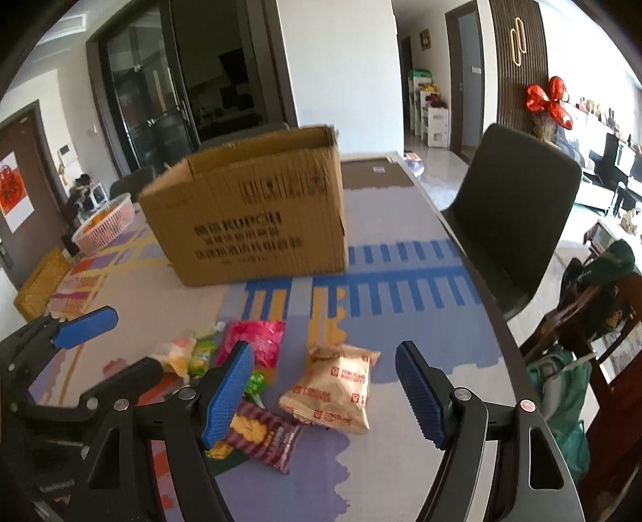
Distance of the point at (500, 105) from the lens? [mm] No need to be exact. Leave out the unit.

1414

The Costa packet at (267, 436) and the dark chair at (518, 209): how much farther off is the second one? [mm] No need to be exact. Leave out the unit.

308

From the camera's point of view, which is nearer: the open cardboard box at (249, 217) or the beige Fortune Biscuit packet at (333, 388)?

beige Fortune Biscuit packet

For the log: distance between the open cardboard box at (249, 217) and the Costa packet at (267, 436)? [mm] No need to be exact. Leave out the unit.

200

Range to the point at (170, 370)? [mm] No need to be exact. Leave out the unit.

207

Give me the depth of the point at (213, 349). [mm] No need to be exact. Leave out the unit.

231

